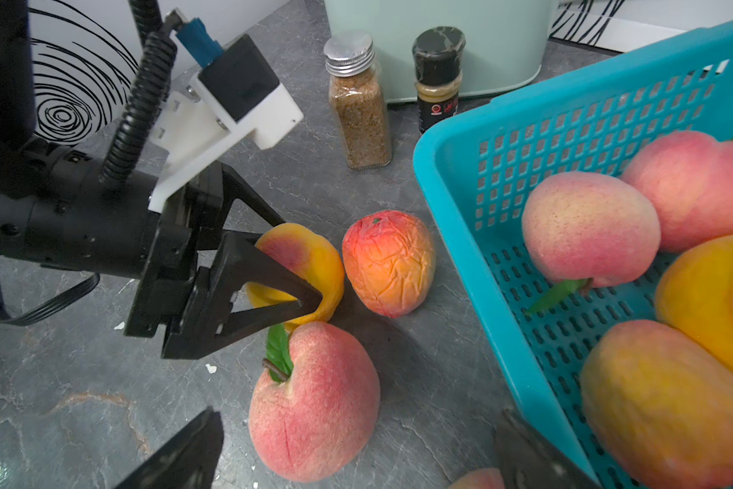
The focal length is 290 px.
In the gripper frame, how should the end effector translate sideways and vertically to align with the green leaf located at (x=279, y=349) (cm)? It's 5.2 cm to the left and 5.9 cm down in the gripper's frame.
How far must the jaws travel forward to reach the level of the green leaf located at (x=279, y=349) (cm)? 7.1 cm in the pointing direction.
